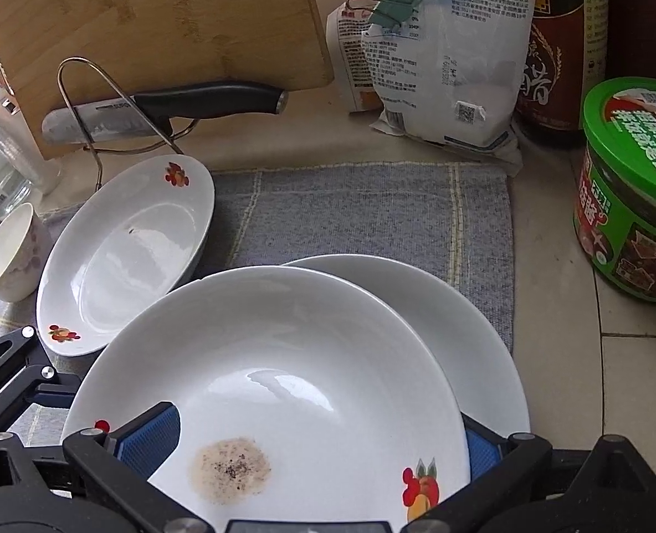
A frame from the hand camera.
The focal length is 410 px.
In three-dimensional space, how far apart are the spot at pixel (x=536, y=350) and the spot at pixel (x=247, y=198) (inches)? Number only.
9
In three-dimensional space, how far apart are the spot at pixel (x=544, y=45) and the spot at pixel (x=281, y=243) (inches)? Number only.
8
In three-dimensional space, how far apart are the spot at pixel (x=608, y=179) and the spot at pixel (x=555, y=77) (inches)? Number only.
3
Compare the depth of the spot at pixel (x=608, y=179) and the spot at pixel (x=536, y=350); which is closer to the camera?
spot at pixel (x=608, y=179)
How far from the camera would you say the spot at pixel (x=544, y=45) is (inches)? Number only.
7
